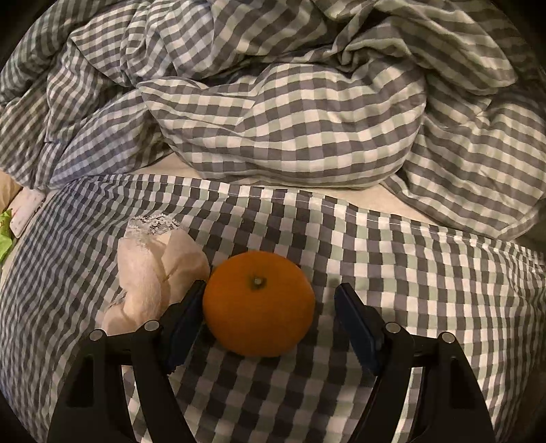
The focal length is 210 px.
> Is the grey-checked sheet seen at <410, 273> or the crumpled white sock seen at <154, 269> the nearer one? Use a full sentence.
Comparing the grey-checked sheet seen at <410, 273> with the crumpled white sock seen at <154, 269>, the nearer to the camera is the crumpled white sock.
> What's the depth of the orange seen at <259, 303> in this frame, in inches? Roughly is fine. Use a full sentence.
Seen from the camera, the orange seen at <259, 303> lies at a depth of 3 inches.
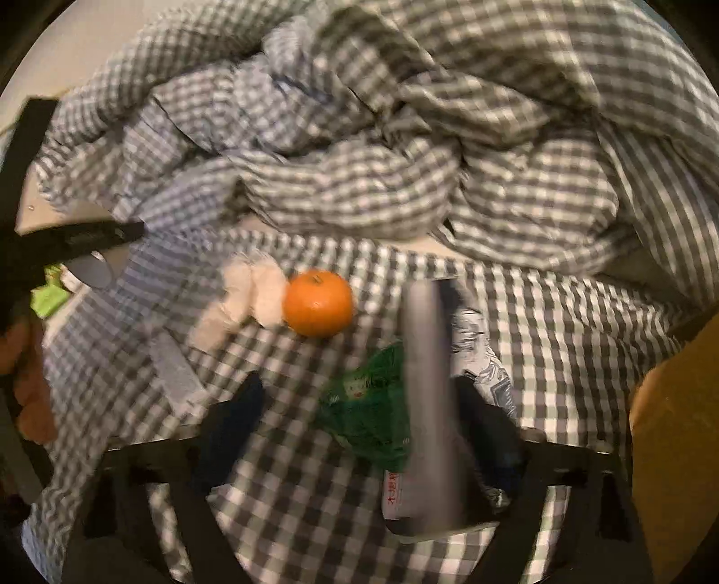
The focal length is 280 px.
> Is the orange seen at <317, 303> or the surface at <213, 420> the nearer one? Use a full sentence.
Comparing the orange seen at <317, 303> with the surface at <213, 420>, the nearer to the camera is the surface at <213, 420>.
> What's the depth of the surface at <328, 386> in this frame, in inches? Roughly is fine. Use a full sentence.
Seen from the camera, the surface at <328, 386> lies at a depth of 7 inches.
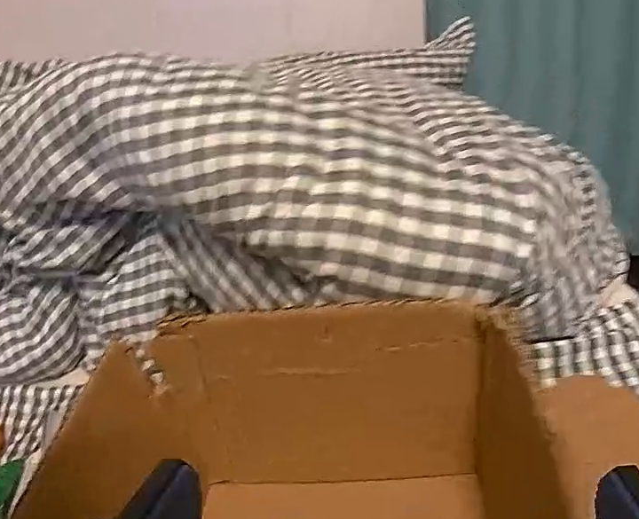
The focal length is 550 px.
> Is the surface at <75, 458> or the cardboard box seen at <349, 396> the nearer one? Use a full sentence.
Comparing the surface at <75, 458> with the cardboard box seen at <349, 396>, the nearer to the camera is the surface at <75, 458>.
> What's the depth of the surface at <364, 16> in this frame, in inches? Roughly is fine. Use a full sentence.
Seen from the camera, the surface at <364, 16> lies at a depth of 49 inches.
